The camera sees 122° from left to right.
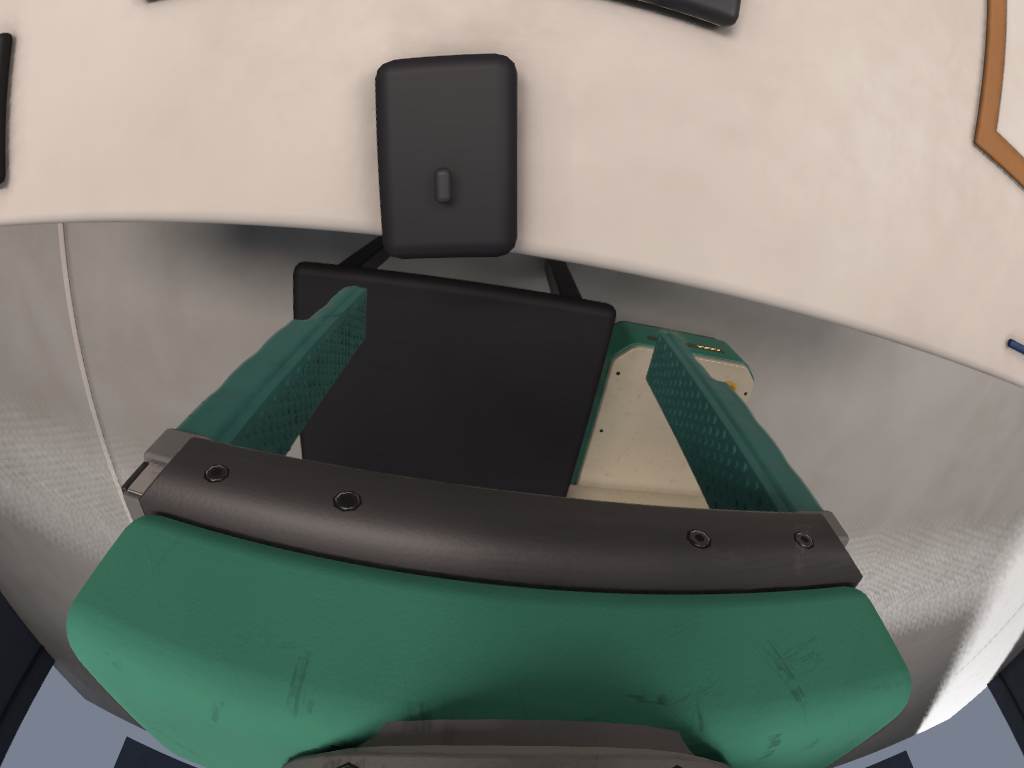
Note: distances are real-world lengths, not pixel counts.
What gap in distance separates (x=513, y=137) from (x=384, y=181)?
0.308 ft

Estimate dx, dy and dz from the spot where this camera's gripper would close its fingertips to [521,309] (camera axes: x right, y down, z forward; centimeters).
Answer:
(1.3, -8.1, 45.3)

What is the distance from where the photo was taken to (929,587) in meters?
1.86

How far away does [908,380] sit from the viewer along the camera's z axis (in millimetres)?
1238

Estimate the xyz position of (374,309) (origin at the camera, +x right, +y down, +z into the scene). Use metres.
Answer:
(-0.196, -0.106, 0.659)

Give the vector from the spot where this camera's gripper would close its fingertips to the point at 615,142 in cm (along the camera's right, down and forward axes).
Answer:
(7.6, -15.6, 11.0)

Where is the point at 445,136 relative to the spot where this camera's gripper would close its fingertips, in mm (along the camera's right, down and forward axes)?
(-44, -144, 83)

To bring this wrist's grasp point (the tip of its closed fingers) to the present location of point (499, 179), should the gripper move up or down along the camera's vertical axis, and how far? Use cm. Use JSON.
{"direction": "up", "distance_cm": 11.7}

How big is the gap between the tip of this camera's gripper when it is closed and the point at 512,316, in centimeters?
46.4

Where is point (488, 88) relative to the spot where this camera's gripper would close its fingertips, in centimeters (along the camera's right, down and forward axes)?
(-1.5, -17.3, 6.8)

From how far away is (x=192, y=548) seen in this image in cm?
5.4

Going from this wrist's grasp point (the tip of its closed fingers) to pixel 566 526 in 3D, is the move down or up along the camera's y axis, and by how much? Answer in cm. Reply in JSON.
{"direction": "down", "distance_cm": 4.5}

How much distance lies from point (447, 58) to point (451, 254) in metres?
0.14

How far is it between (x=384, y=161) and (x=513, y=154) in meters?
0.09

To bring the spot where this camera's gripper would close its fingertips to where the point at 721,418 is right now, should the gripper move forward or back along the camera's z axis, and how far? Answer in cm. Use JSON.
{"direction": "back", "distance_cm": 6.6}

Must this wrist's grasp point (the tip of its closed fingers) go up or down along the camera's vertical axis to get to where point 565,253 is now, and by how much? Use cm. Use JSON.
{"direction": "up", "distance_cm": 7.9}

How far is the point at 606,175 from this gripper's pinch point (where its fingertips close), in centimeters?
19.4

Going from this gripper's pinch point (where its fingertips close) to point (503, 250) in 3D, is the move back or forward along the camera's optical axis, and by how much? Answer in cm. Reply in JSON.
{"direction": "forward", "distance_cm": 12.4}

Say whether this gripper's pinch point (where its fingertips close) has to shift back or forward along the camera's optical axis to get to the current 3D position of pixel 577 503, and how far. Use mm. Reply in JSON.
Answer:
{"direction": "back", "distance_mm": 127}

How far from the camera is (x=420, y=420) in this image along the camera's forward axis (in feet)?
2.44
